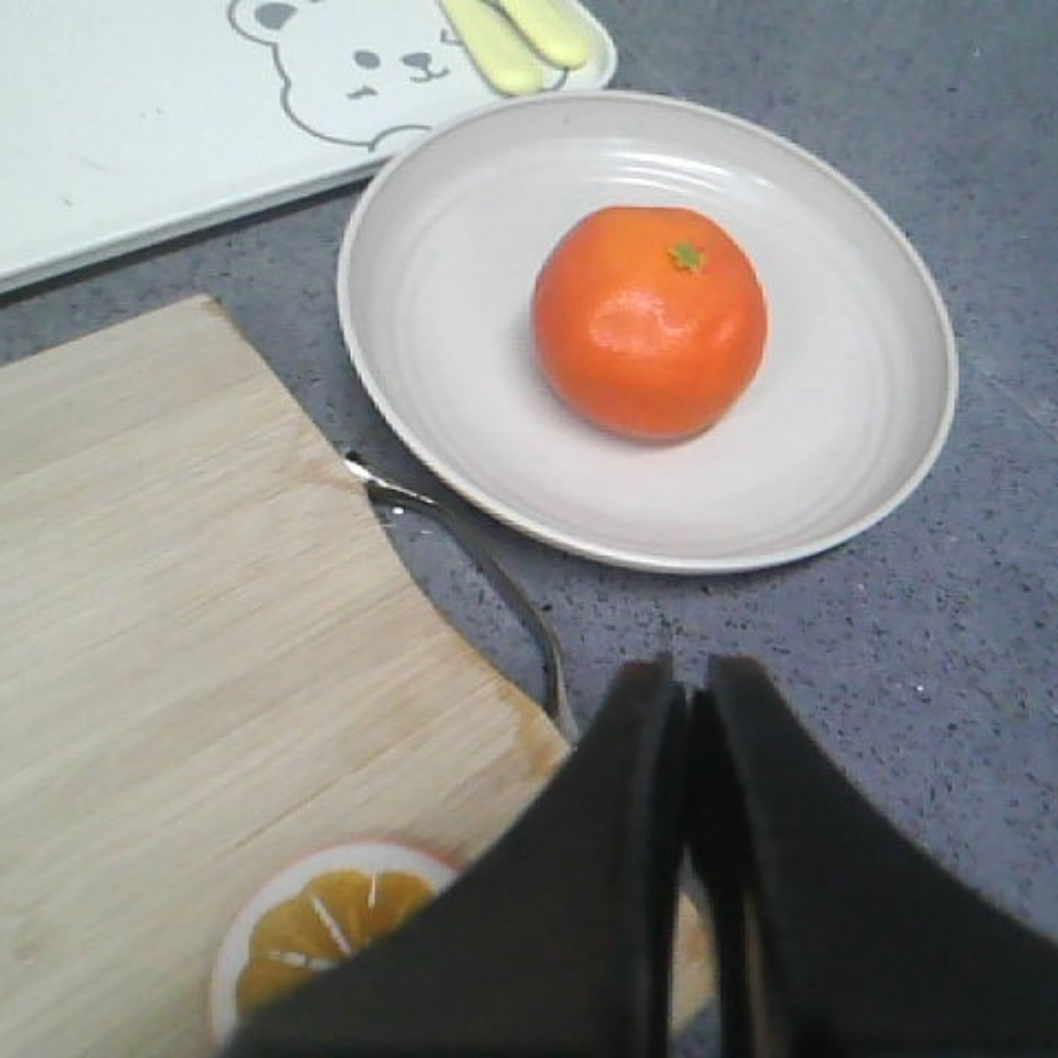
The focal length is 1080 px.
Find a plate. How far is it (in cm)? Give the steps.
Location: (834, 435)
Endpoints: (346, 232), (946, 432)
Size in pixels = sqrt((946 - 346)**2 + (432 - 232)**2) = 632 px
Physical size ~ 19.5 cm
Distance = focal length * physical size / size in pixels = 1080 * 19.5 / 632 = 33.3 cm
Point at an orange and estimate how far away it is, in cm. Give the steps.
Location: (649, 298)
Endpoints: (534, 324), (765, 324)
Size in pixels = 765 - 534 = 231 px
Physical size ~ 6.9 cm
Distance = focal length * physical size / size in pixels = 1080 * 6.9 / 231 = 32.3 cm
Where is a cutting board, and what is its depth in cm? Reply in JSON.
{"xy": [228, 693], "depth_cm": 25.3}
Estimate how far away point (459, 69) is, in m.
0.423
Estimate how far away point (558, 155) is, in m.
0.394
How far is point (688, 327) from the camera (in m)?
0.305
